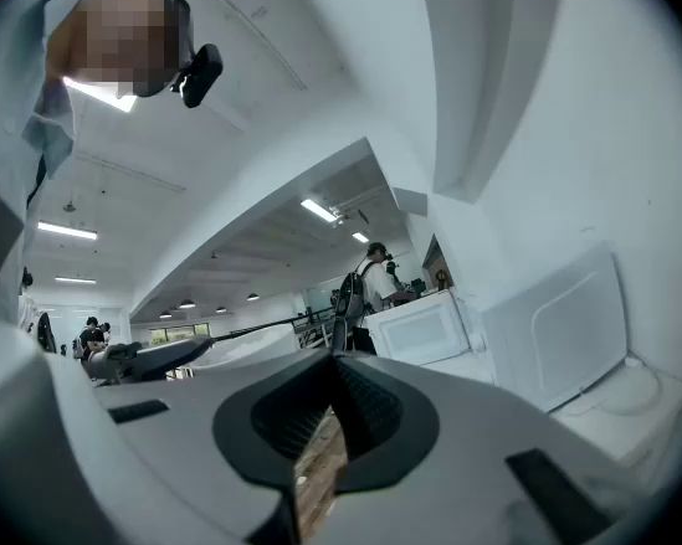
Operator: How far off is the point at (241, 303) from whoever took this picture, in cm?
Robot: 451.5 cm
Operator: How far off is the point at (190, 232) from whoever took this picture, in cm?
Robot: 202.5 cm
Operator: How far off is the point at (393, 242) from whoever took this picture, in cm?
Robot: 506.5 cm
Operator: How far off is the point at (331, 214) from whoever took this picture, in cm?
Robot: 344.9 cm
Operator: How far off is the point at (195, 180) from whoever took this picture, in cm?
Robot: 205.1 cm
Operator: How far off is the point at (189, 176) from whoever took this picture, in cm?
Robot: 208.0 cm
